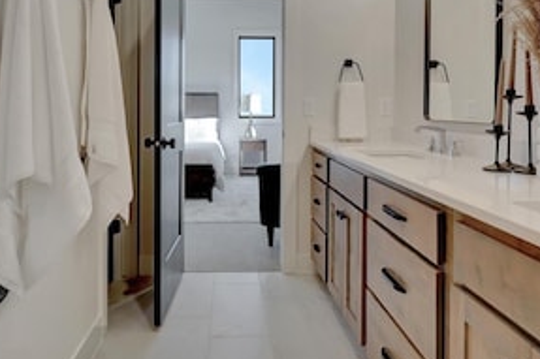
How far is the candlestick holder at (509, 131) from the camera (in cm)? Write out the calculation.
Opposite edges: (514, 89), (513, 172)
Physical size ≈ 31.0 cm
Size in pixels = √((514 - 513)² + (172 - 89)²) = 83 px
Focal length ≈ 500 px
Distance = focal length × physical size / size in pixels = 500 × 31.0 / 83 = 186.7 cm
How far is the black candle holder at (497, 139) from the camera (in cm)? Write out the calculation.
Opposite edges: (501, 124), (495, 173)
Physical size ≈ 18.4 cm
Size in pixels = √((501 - 495)² + (173 - 124)²) = 49 px
Distance = focal length × physical size / size in pixels = 500 × 18.4 / 49 = 187.8 cm
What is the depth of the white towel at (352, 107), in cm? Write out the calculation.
Opposite edges: (350, 81), (352, 141)
Physical size ≈ 37.7 cm
Size in pixels = √((352 - 350)² + (141 - 81)²) = 60 px
Distance = focal length × physical size / size in pixels = 500 × 37.7 / 60 = 314.2 cm
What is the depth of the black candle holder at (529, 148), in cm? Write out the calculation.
Opposite edges: (527, 103), (525, 174)
Physical size ≈ 25.0 cm
Size in pixels = √((527 - 525)² + (174 - 103)²) = 71 px
Distance = focal length × physical size / size in pixels = 500 × 25.0 / 71 = 176.1 cm
